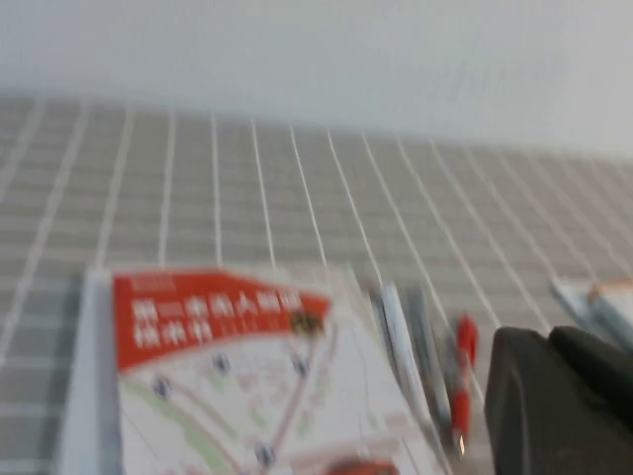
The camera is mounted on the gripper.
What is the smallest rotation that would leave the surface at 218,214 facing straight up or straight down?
0°

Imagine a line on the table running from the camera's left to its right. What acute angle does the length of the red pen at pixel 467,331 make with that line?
75°

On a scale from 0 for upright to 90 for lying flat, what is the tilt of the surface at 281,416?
90°

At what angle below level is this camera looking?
35°

